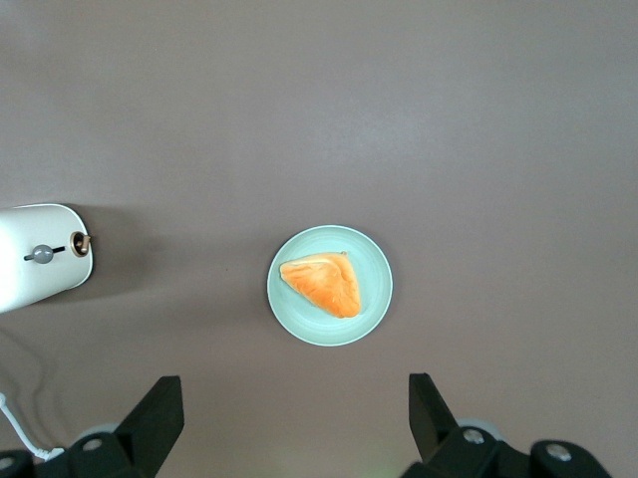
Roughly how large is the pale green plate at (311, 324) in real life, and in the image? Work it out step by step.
Actual span ≈ 20.1 cm
Opposite edges: (267, 285), (392, 285)
Span in the image = 392 - 267 = 125 px
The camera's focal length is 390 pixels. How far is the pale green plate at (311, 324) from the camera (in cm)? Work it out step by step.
Depth = focal length * actual span / span in the image = 390 * 20.1 / 125 = 62.7 cm
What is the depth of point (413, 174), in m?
0.614
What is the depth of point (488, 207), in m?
0.625
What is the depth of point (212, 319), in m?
0.640
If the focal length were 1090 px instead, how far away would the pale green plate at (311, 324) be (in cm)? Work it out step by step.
Depth = focal length * actual span / span in the image = 1090 * 20.1 / 125 = 175.3 cm
